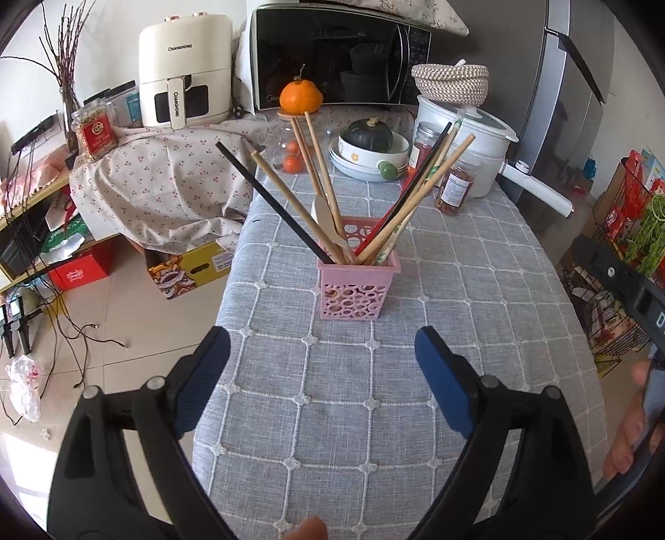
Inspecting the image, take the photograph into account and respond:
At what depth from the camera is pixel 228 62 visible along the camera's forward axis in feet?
1.43

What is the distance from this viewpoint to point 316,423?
0.21 m

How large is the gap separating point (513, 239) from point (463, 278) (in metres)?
0.20

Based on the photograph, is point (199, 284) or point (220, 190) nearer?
point (220, 190)

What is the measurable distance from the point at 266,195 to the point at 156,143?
488mm

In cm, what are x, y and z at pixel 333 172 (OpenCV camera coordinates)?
(2.5, -18.8, 51.8)

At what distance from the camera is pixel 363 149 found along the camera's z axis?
44.4cm

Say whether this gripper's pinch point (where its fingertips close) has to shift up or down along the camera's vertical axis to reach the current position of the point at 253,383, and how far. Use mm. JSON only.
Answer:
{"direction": "down", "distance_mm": 93}

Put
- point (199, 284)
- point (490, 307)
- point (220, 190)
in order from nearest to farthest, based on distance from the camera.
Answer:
point (490, 307), point (220, 190), point (199, 284)

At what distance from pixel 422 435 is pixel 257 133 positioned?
2.060ft

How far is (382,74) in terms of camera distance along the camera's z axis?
0.51 meters

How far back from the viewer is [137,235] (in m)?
0.51

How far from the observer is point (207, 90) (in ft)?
1.43

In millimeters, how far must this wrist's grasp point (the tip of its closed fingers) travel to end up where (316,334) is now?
162

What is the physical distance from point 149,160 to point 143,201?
100mm

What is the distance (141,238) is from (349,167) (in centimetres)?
51.8

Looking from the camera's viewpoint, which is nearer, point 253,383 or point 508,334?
point 253,383

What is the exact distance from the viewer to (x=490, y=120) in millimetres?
416

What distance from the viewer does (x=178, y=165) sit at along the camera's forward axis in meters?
0.47

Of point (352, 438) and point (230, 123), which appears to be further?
point (230, 123)

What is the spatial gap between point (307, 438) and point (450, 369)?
0.637 ft

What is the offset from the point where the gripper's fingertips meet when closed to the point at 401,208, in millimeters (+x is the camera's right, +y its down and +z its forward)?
(75, -84, 96)

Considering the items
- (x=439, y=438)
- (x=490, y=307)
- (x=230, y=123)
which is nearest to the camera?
(x=439, y=438)

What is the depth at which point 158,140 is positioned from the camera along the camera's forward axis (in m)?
0.45

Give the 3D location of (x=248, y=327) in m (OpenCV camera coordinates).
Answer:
(-0.085, 0.077, 0.283)

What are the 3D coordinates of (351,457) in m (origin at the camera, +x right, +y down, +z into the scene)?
(0.029, 0.188, 0.190)

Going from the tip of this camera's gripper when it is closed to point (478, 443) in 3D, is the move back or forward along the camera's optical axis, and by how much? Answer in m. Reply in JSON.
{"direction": "back", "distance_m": 0.087}
